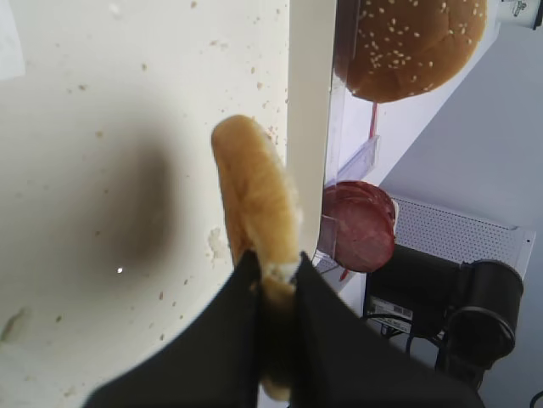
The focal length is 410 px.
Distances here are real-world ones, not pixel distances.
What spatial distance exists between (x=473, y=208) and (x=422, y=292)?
53.50 inches

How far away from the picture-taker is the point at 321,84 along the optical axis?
0.790 ft

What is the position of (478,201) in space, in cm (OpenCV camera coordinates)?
(80.7, 6.9, 164.5)

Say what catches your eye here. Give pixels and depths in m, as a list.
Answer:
- crumb-speckled tray (103, 127): 0.139 m

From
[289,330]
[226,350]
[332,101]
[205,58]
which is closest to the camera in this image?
[226,350]

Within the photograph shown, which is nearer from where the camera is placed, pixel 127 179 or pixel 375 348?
pixel 375 348

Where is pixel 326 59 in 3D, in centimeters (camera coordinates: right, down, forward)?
(3.0, -7.0, 23.4)

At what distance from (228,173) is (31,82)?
0.060 meters

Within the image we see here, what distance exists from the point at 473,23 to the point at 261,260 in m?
0.194

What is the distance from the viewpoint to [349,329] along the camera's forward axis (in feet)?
0.249

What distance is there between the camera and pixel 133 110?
148 mm

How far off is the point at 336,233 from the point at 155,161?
0.173 m

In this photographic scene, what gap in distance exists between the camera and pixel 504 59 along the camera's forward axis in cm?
144.5

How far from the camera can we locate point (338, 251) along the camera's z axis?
310 millimetres

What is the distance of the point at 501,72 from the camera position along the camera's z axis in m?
1.461

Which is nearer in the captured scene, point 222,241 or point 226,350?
point 226,350

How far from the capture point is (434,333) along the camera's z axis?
0.468m

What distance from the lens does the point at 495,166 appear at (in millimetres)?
1566
